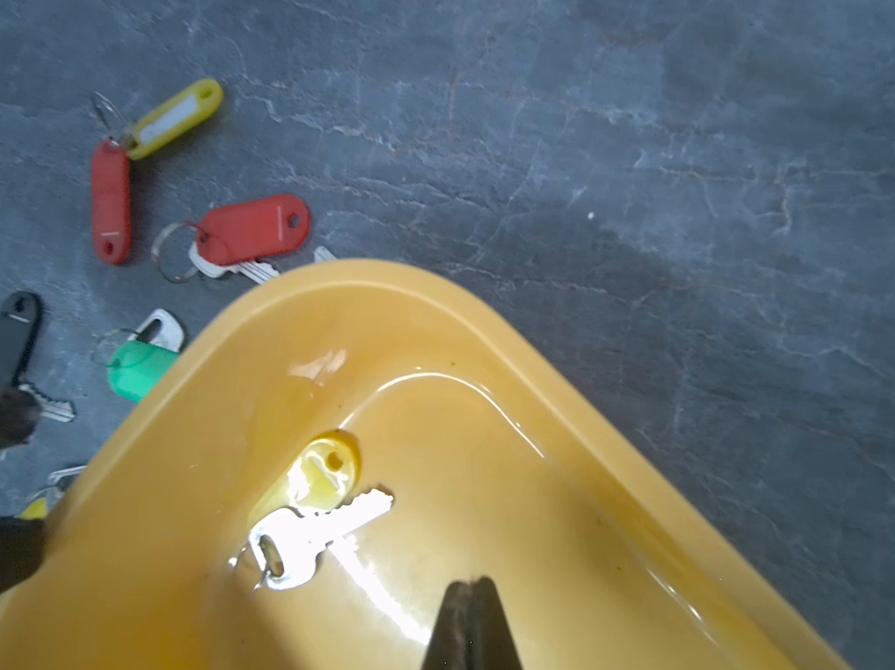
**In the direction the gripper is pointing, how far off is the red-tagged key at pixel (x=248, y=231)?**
About 10.7 cm.

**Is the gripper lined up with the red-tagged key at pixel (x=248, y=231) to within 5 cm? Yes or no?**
No.

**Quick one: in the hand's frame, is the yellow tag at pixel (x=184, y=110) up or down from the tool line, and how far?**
Up by 9.2 cm.

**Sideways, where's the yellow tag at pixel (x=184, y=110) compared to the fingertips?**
Left by 12.1 cm.

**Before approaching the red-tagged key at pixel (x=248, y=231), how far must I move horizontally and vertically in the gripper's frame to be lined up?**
Left by 8.9 cm and up by 5.1 cm.

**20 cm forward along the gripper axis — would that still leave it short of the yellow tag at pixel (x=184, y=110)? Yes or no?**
No.

